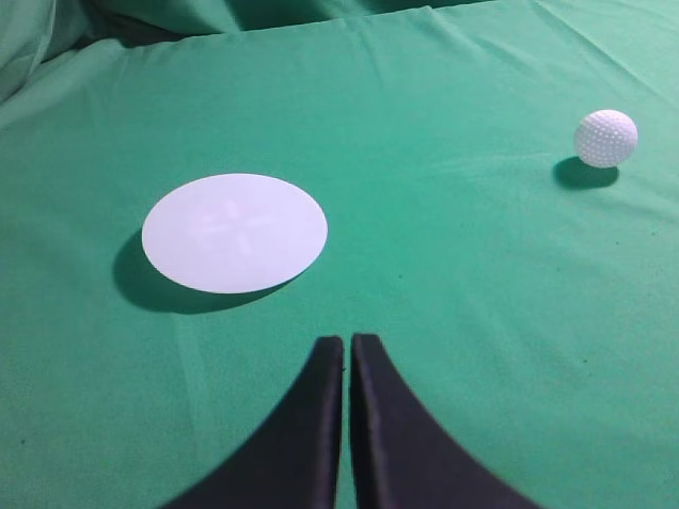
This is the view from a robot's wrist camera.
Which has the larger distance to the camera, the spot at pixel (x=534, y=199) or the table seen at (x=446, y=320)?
The spot at pixel (x=534, y=199), by depth.
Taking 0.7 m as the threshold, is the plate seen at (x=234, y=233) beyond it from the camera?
no
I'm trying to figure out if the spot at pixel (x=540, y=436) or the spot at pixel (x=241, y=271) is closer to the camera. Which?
Going with the spot at pixel (x=540, y=436).
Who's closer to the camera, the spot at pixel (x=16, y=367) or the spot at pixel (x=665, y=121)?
The spot at pixel (x=16, y=367) is closer.
